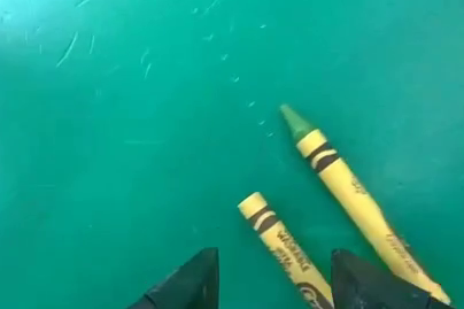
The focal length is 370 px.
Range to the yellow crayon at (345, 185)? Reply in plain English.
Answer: It's roughly 12 centimeters from the lens.
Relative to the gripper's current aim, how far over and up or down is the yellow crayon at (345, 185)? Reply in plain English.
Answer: Slide 2 centimeters right and 2 centimeters up.
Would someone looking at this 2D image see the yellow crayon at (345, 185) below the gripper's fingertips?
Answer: No.
